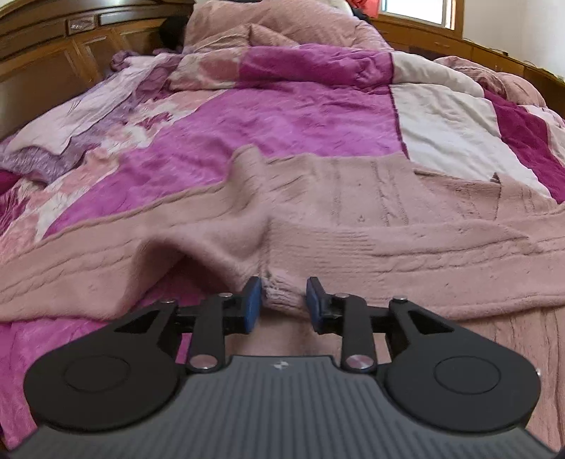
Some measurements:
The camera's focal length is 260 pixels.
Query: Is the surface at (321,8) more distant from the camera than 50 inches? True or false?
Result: False
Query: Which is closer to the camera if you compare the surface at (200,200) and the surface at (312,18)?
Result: The surface at (200,200)
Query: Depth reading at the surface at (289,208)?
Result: 9.4 inches
